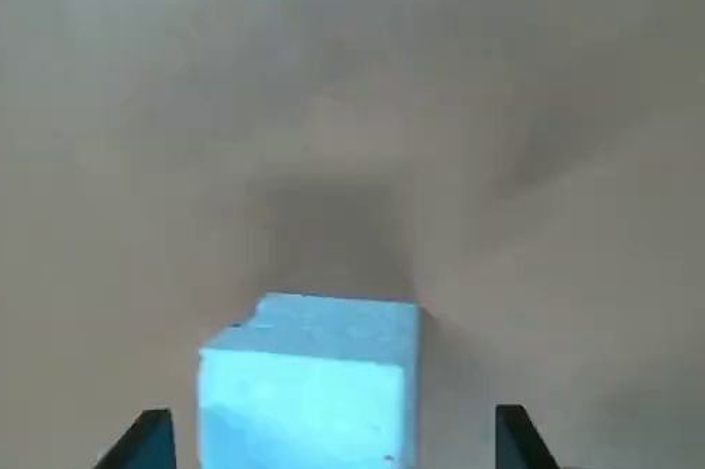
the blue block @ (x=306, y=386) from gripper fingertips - 0.6 in.
